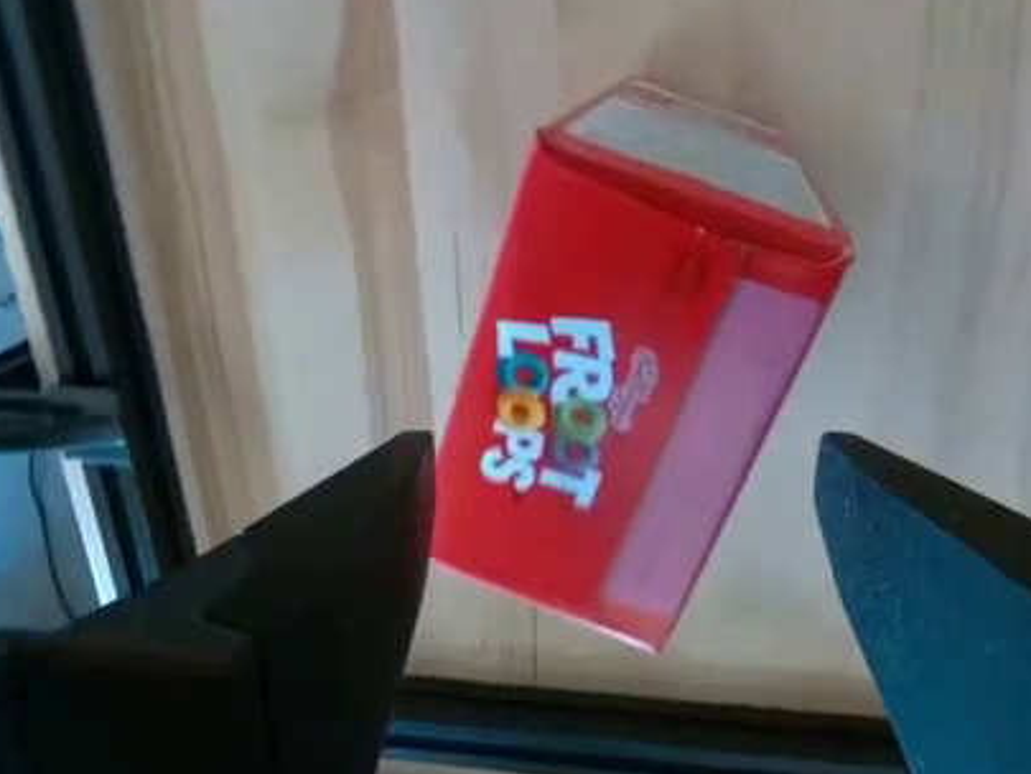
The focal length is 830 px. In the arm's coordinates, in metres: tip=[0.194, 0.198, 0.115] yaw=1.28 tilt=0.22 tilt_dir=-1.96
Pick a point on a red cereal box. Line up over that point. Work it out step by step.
Red cereal box: at (635, 411)
Where the gripper would land: (640, 469)
Offset right in the image ≈ -0.001 m
Offset up in the image ≈ 0.008 m
Image right, in the arm's axes = (cos(yaw), sin(yaw)) = (cos(1.28), sin(1.28)) = (0.287, 0.958)
Image up, in the arm's axes = (-sin(yaw), cos(yaw)) = (-0.958, 0.287)
Move = offset right × image right + offset up × image up = -0.001 × (0.287, 0.958) + 0.008 × (-0.958, 0.287) = (-0.008, 0.001) m
Goal = tip + move = (0.194, 0.198) + (-0.008, 0.001) = (0.186, 0.199) m
Length of the move = √((-0.008)² + 0.001²) = 0.008 m
Lined up already (within 0.02 m)? 0.008 < 0.02, so yes
